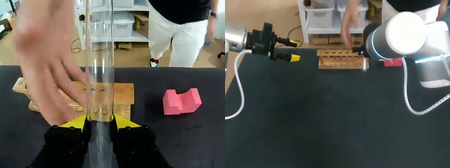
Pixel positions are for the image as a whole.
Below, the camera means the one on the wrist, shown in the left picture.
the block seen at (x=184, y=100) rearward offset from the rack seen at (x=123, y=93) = 5.6 centimeters
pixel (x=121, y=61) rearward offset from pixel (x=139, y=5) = 30.7 centimeters
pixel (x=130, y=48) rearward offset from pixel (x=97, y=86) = 147.3 centimeters
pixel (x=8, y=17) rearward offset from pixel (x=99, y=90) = 221.4 centimeters
